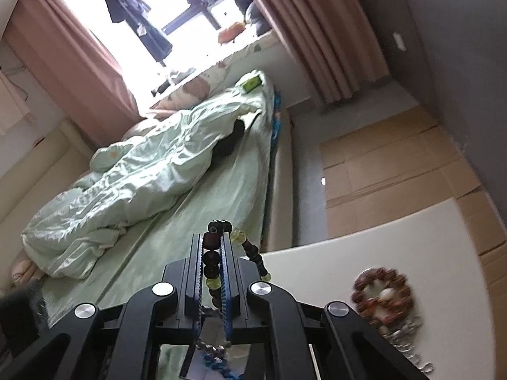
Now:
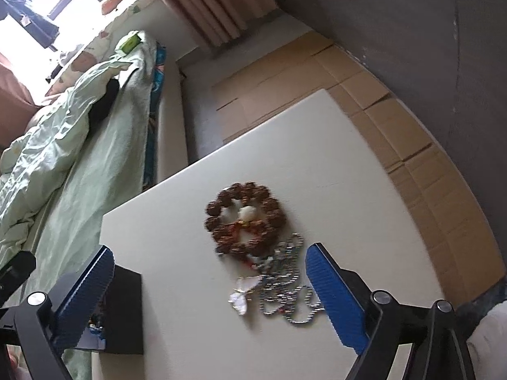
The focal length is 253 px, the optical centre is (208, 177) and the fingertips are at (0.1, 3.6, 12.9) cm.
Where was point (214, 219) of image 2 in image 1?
[360, 294]
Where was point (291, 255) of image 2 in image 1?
[412, 331]
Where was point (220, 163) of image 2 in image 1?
[364, 244]
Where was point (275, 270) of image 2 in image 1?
[398, 341]
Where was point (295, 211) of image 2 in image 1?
[420, 299]
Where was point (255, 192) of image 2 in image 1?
[397, 279]
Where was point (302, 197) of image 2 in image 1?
[426, 288]
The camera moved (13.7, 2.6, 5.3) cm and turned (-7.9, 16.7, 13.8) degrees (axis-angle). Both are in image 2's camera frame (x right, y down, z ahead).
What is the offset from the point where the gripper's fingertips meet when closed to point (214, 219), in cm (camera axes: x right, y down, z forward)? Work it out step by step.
Same point in image 1: (360, 294)
Lens distortion: too large to triangulate
Estimated depth ≈ 28.1 cm
Right of the camera = (x − centre x) × depth ÷ focal length = (214 − 208) × 28.1 ÷ 253 = 0.7 cm
Down from the camera = (y − centre y) × depth ÷ focal length = (219 − 177) × 28.1 ÷ 253 = 4.7 cm
Offset = (right, down, depth) − fingertips = (0.7, 4.7, 28.1) − (0.1, 3.6, 12.9) = (0.6, 1.1, 15.2) cm
If I closed now, would that point be between the fingertips? no
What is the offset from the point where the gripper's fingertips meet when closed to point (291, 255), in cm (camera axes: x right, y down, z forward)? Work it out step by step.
Same point in image 1: (412, 331)
Lens distortion: too large to triangulate
Estimated depth ≈ 22.3 cm
Right of the camera ≈ 7.8 cm
Down from the camera ≈ 7.4 cm
Offset = (right, down, depth) − fingertips = (7.8, 7.4, 22.3) − (0.1, 3.6, 12.9) = (7.7, 3.8, 9.4) cm
If I closed now, would that point be between the fingertips? no
